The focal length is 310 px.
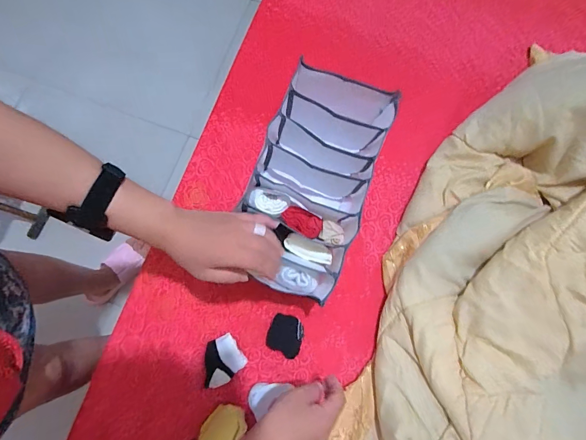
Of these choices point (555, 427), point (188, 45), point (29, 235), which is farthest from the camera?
point (188, 45)

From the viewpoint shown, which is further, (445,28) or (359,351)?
(445,28)

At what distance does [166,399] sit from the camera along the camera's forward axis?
519 mm

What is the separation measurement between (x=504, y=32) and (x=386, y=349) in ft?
2.38

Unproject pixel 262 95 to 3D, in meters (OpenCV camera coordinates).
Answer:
(-0.060, -0.244, 0.620)

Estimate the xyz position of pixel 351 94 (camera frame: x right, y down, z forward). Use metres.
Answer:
(0.098, -0.211, 0.528)

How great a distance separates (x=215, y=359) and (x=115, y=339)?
172 millimetres

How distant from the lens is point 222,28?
1.43 meters

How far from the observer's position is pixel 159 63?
1.60m

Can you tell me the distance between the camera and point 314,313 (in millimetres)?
566

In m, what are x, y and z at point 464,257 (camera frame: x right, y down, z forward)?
(0.289, 0.063, 0.532)

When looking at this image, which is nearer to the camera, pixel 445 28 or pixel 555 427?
pixel 555 427

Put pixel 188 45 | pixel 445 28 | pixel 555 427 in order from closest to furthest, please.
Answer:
pixel 555 427
pixel 445 28
pixel 188 45

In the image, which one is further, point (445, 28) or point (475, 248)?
point (445, 28)

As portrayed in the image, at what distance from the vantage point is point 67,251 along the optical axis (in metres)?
1.04

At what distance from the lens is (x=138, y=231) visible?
0.34m

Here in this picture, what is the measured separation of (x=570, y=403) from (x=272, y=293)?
1.754 ft

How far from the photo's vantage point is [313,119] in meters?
0.54

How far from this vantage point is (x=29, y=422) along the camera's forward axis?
3.321 ft

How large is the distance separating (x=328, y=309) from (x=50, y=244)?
3.206 feet

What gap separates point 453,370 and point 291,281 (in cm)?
28.7

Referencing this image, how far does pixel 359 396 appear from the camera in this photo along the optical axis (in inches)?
20.96

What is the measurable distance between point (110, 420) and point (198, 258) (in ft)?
1.17
